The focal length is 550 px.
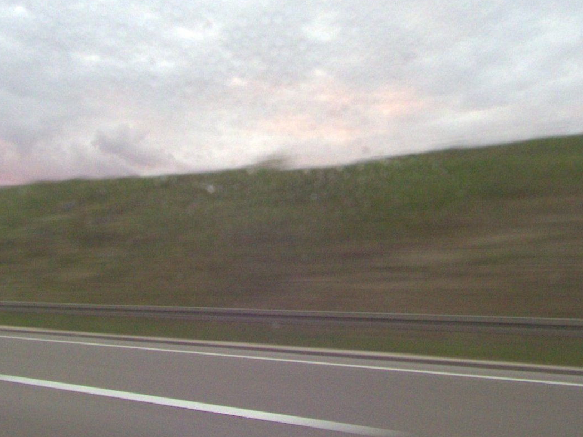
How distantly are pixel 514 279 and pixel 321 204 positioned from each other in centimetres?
823

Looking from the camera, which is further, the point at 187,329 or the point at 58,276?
the point at 58,276

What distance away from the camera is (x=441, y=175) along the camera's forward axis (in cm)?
1957

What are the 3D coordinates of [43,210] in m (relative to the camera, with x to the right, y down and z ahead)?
(-13.45, -0.42, 28.94)

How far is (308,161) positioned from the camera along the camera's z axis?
25.3 metres

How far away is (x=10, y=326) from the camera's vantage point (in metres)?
15.5

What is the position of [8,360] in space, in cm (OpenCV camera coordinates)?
(-508, 243, 933)

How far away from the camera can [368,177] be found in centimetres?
2115

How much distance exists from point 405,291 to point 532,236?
376 centimetres

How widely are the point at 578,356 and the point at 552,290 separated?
10.1 ft

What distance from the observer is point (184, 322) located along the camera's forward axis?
1461 centimetres

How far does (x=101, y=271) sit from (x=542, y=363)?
16434 millimetres

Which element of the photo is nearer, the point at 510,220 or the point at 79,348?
the point at 79,348

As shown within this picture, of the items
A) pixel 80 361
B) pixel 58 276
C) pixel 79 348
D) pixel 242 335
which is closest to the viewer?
pixel 80 361

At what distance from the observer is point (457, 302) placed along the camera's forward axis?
13.6 meters

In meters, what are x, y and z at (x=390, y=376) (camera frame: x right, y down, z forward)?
(1.49, 2.28, 8.18)

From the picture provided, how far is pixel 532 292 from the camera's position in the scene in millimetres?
13181

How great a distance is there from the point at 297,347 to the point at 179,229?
39.3ft

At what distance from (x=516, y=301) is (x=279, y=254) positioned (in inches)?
299

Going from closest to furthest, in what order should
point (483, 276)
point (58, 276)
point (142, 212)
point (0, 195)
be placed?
point (483, 276) → point (58, 276) → point (142, 212) → point (0, 195)

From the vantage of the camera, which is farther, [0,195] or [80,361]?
[0,195]

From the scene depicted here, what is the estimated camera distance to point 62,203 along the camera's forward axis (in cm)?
2884

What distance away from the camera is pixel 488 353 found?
10.7m
